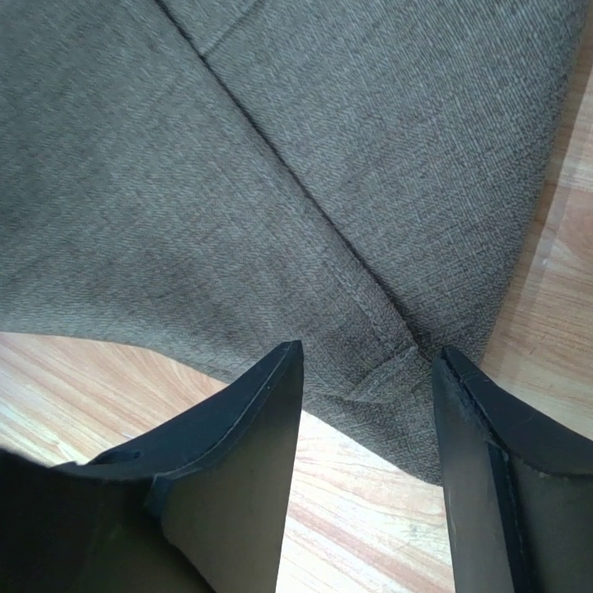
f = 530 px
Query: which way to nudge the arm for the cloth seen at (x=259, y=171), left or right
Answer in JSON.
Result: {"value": "left"}
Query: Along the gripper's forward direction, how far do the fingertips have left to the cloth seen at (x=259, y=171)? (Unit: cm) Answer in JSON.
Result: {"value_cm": 6.6}
